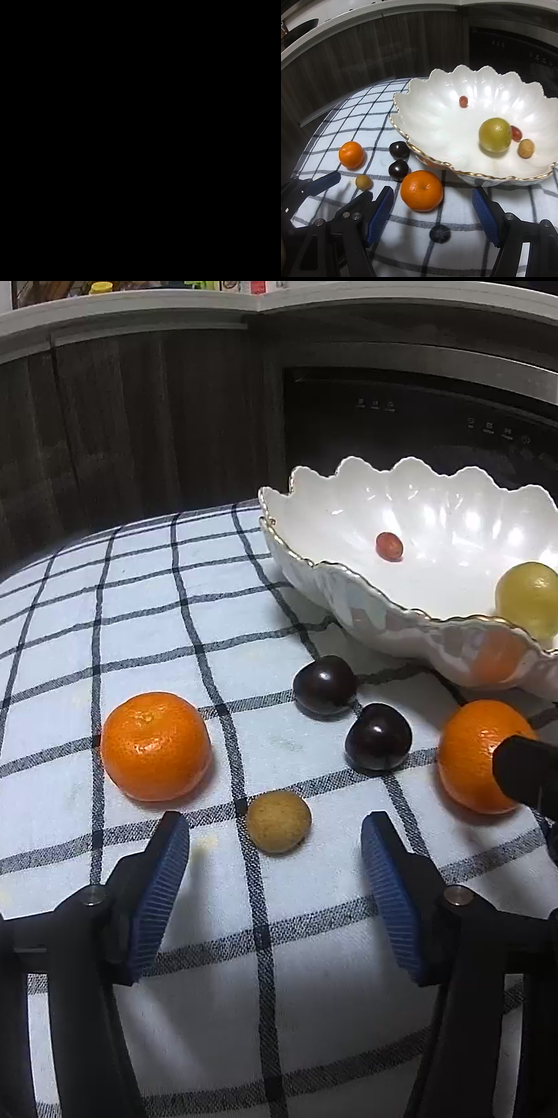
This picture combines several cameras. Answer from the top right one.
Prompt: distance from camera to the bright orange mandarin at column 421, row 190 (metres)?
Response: 0.136 m

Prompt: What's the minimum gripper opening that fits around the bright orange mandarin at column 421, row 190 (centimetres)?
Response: 4.6 cm

